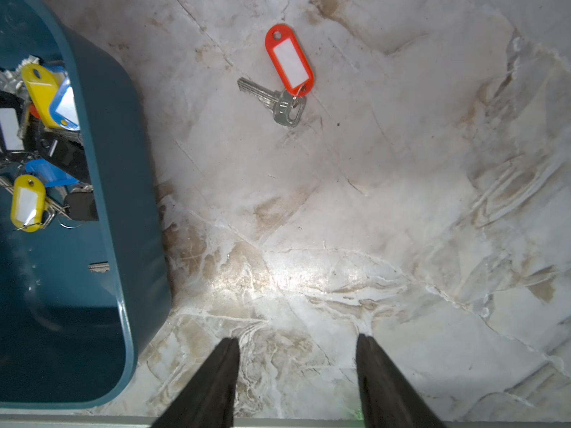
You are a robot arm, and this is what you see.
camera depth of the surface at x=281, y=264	8 inches.
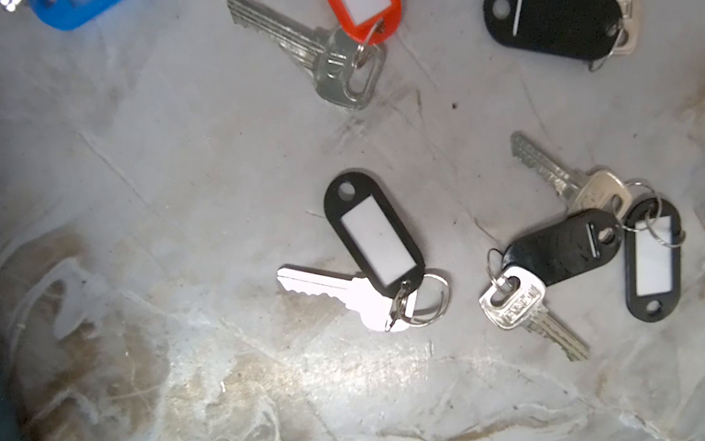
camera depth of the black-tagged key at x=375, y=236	6 inches.
